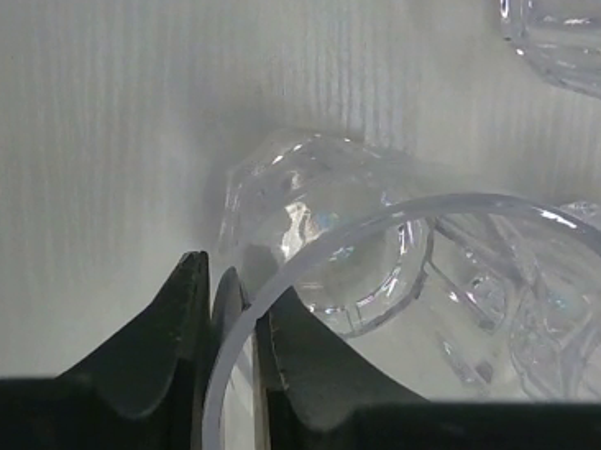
Between the spot at pixel (x=202, y=345) and the spot at pixel (x=4, y=238), which is nearer the lens? -> The spot at pixel (x=202, y=345)
Checking: how far is the spot at pixel (x=4, y=238) from the spot at pixel (x=454, y=252)? -> About 142 millimetres
From the camera's point of view, is the spot at pixel (x=71, y=166) or the spot at pixel (x=445, y=74) farther away? -> The spot at pixel (x=445, y=74)
